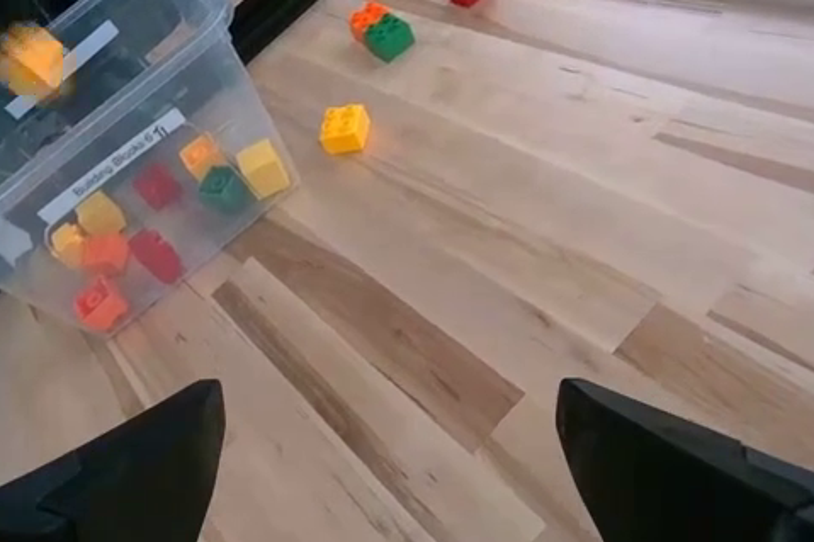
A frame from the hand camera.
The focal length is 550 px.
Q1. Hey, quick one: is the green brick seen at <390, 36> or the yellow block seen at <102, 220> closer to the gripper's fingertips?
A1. yellow block

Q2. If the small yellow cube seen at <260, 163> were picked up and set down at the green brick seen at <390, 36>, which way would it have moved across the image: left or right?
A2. right

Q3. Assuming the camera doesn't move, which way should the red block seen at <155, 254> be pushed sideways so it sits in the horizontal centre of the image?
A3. right

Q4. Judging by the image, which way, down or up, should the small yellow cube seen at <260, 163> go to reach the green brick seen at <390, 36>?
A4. up

